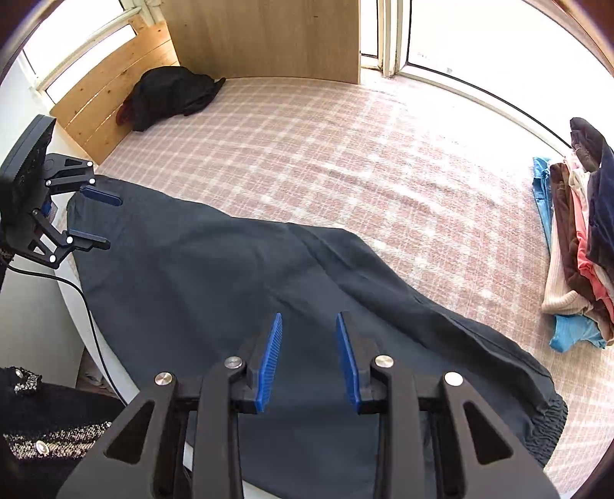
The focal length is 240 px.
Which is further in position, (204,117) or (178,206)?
(204,117)

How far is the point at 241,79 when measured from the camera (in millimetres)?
455

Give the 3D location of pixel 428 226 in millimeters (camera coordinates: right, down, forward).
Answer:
(140, -35, 246)

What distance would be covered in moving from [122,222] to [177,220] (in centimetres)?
13.6

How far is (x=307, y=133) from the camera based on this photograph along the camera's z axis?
332 millimetres

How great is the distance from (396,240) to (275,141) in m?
0.237

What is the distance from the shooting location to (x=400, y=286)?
0.203 m

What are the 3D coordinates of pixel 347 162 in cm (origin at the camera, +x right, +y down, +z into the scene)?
(5.5, -12.6, 29.7)

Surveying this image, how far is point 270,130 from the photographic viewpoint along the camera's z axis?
0.349 meters

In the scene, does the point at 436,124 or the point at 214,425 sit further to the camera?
the point at 436,124

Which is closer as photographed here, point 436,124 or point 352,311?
point 352,311

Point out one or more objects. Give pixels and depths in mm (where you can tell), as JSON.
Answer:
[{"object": "pink-and-white checked sheet", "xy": [307, 154], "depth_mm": 313}, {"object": "crumpled black garment", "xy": [169, 96], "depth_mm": 393}, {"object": "wooden headboard", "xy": [111, 92]}]

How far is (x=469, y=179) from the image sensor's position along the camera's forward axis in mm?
261

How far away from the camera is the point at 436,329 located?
17.8 centimetres

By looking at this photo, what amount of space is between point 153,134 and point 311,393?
62.7 cm

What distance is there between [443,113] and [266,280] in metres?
0.418

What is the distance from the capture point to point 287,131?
1.119ft

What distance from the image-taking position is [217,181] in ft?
1.056
